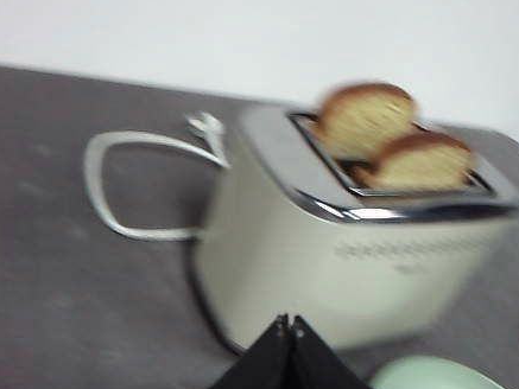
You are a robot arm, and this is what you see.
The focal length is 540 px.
Would pushing the toaster toward the gripper mean moving it rightward in the camera's view?
Answer:
no
If someone slid the toaster farther out on the gripper's same side, would it move left or right as seen by the camera?
Answer:
right
